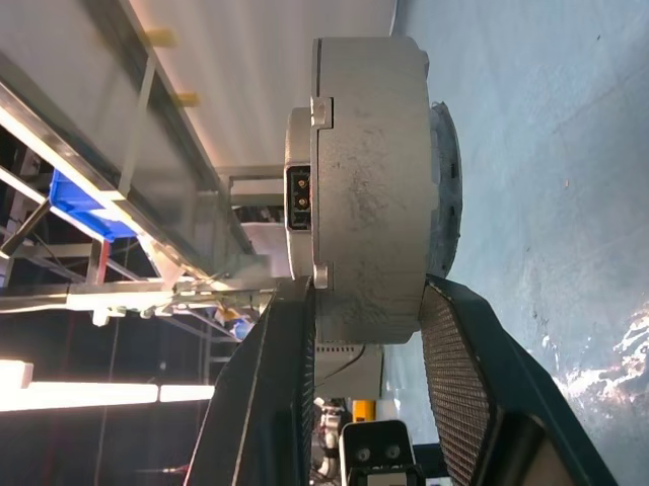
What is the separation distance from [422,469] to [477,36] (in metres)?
0.300

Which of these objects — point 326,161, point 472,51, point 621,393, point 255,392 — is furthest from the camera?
point 472,51

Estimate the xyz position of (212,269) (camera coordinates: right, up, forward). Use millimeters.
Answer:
(-260, -62, 958)

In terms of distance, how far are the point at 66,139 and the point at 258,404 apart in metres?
0.515

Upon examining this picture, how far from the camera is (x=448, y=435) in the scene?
75 millimetres

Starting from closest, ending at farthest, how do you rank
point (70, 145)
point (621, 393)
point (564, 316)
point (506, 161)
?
1. point (621, 393)
2. point (564, 316)
3. point (506, 161)
4. point (70, 145)

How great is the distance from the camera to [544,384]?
6.2 cm

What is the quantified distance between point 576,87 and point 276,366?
202mm

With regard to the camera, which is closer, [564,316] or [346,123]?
[346,123]

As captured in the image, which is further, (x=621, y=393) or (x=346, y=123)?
(x=621, y=393)

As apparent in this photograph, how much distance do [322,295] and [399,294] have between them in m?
0.018

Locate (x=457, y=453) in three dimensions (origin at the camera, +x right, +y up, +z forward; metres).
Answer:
(0.024, -0.037, 0.070)

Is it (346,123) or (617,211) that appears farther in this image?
(617,211)

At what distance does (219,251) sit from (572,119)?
0.899 metres

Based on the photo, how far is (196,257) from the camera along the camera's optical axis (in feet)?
2.853

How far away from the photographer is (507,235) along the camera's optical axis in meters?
0.249

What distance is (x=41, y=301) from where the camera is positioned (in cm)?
87.5

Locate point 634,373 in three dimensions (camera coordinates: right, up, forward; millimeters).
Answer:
(121, -50, 153)

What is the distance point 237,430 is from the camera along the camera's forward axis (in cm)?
5.9

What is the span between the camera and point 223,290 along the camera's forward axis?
948 mm

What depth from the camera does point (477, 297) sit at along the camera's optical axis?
0.261 feet

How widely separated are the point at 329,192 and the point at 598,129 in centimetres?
15.3

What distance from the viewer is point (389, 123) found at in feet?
0.298
